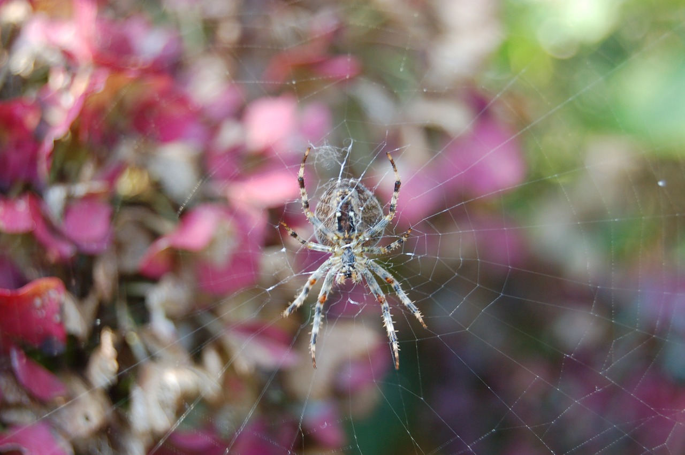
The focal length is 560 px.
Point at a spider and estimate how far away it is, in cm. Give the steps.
Pixel: (351, 247)
Opposite edges: (310, 147), (396, 369)
Size in pixels = √((396 - 310)² + (369 - 147)²) = 238 px
Actual size ≈ 4.0 cm
Distance from the camera = focal length × actual size / size in pixels = 560 × 4.0 / 238 = 9.4 cm
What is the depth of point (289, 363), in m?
0.062
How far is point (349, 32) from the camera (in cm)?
7.5
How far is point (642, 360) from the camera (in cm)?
7.4
